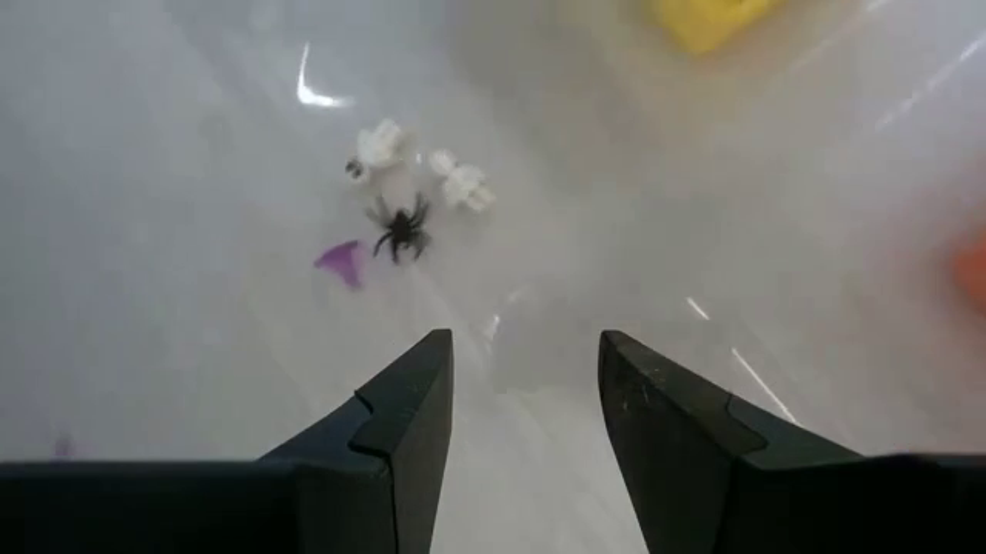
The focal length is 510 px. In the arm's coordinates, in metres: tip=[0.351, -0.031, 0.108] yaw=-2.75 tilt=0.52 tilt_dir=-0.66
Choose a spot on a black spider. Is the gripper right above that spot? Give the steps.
Black spider: at (405, 233)
Spot straight below the gripper: (588, 341)
Gap right in the picture: about -0.083 m
Gap up in the picture: about 0.050 m
Picture right, in the arm's axes = (cos(yaw), sin(yaw)) = (cos(-2.75), sin(-2.75)) = (-0.924, -0.382)
Picture up, in the arm's axes = (-sin(yaw), cos(yaw)) = (0.382, -0.924)
Move = gap right * picture right + gap up * picture up = -0.083 * (-0.924, -0.382) + 0.050 * (0.382, -0.924) = (0.096, -0.014) m
New position = tip + move = (0.351, -0.031) + (0.096, -0.014) = (0.447, -0.045) m
Distance to move = sqrt(0.096^2 + (-0.014)^2) = 0.097 m
Lined up (within 0.02 m)? 0.097 >= 0.02, so no
